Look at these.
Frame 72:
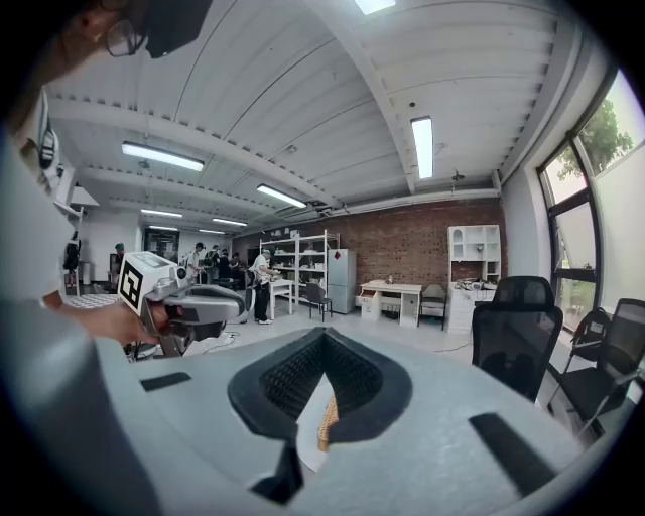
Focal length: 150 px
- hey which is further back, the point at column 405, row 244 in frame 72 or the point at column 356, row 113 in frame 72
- Farther: the point at column 405, row 244 in frame 72
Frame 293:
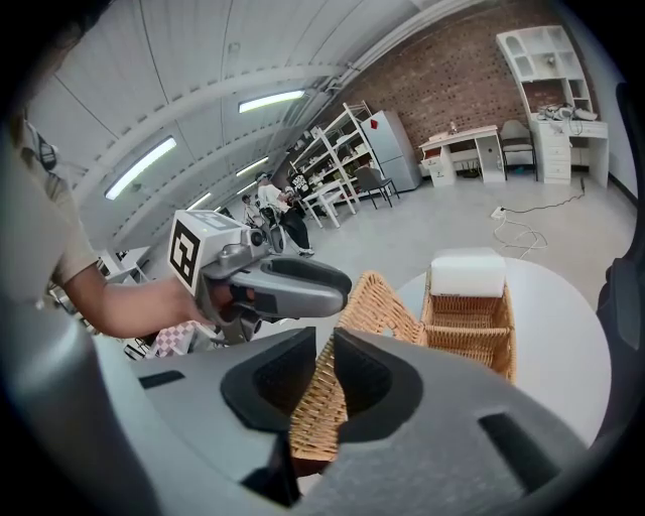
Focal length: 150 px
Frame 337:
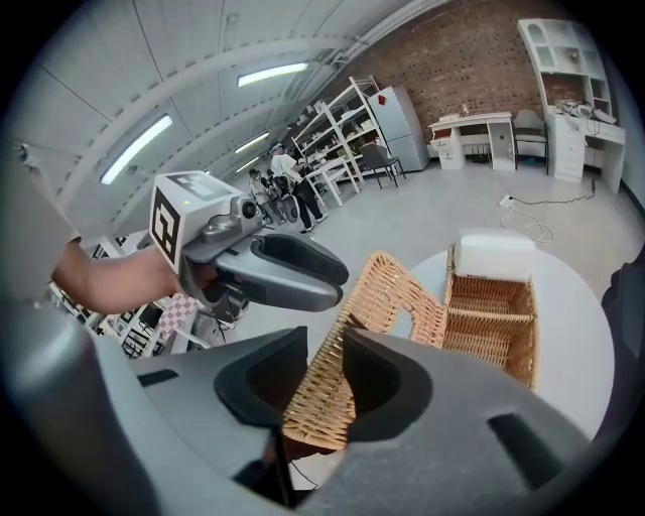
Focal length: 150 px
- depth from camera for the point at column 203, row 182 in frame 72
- Roughly 9.3 ft.
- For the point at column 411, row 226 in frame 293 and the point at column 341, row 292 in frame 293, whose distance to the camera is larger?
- The point at column 411, row 226 in frame 293, by depth.
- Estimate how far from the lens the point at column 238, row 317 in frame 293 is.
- Approximately 0.4 ft.
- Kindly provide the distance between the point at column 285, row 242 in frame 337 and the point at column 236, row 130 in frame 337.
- Roughly 17.1 ft.
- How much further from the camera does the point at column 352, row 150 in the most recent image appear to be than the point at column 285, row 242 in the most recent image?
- About 10.4 ft.
